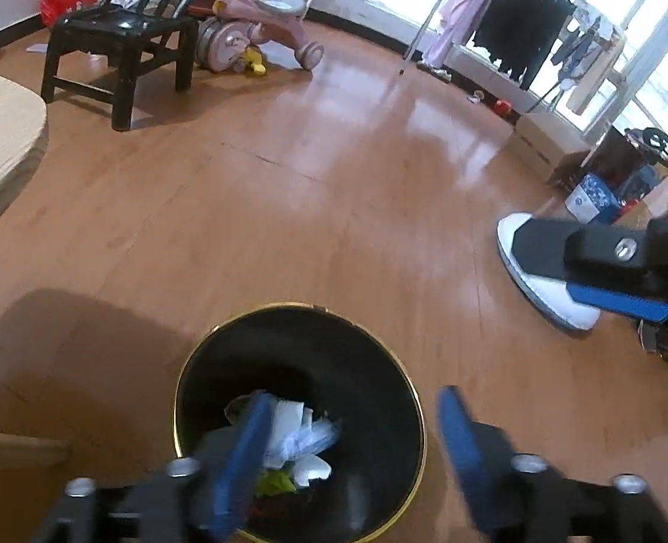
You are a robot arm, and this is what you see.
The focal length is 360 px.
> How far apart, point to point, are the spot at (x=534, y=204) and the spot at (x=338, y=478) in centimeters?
Best guess: 167.8 cm.
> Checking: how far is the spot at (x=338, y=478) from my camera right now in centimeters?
About 44.5 cm.
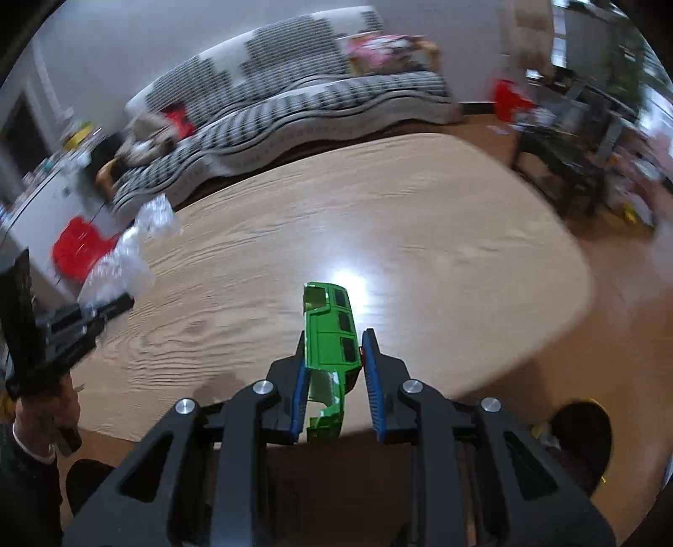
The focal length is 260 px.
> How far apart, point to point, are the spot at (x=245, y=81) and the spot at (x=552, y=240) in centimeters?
Best guess: 148.6 cm.
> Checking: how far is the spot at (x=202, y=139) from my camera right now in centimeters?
About 85.7 cm.
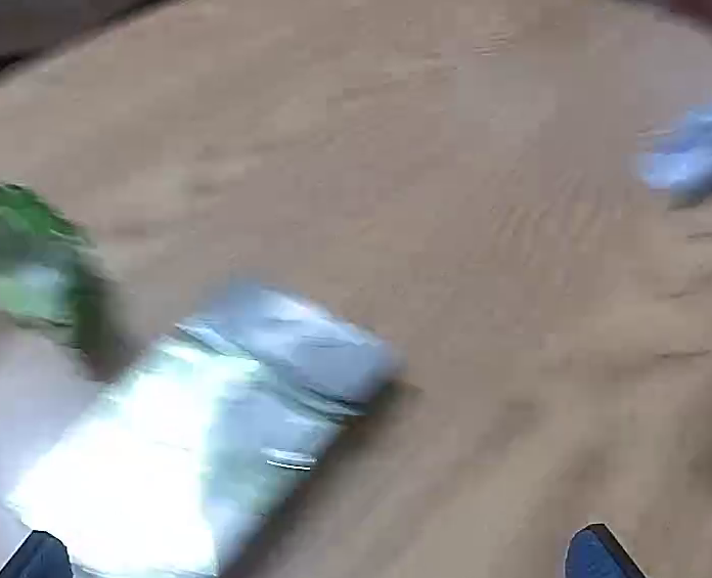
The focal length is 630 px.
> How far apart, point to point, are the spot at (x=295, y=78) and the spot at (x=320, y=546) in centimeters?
Best guess: 25.9 cm.
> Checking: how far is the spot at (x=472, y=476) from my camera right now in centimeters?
About 16.8 cm.
